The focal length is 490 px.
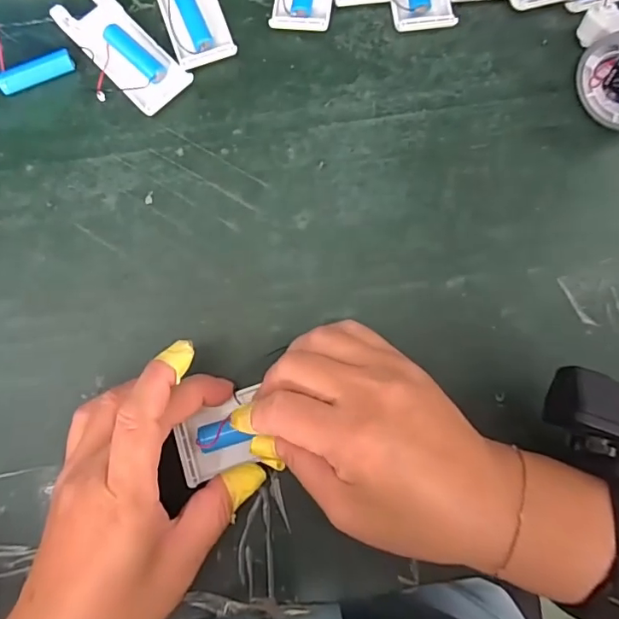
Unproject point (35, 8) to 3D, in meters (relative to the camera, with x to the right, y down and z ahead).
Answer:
(-0.191, -0.210, 0.291)

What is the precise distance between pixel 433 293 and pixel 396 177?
0.253 feet

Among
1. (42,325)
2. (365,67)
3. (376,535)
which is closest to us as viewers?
(376,535)

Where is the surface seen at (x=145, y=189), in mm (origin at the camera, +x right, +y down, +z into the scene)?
(-106, -79, 296)

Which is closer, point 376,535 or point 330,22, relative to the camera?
point 376,535

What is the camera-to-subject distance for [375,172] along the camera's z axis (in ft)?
1.021

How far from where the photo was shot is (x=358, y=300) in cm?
30.0

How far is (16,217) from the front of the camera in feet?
0.937

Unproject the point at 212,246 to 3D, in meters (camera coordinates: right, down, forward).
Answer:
(-0.062, -0.041, 0.298)

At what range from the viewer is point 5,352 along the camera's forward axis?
0.922 feet

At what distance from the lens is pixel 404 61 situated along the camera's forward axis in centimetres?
31.7

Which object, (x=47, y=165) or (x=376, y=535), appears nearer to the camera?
(x=376, y=535)

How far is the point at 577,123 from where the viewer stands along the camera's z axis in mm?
323

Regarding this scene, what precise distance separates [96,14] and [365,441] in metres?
0.312

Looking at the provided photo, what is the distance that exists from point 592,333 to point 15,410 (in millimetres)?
340

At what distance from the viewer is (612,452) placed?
0.247 meters

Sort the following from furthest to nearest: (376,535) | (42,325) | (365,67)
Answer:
1. (365,67)
2. (42,325)
3. (376,535)

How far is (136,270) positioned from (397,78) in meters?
0.215

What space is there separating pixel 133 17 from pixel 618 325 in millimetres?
367

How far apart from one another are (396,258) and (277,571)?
18.5 centimetres

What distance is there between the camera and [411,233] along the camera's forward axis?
0.308 m

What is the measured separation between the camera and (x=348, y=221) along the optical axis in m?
0.307

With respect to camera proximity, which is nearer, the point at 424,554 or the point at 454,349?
the point at 424,554
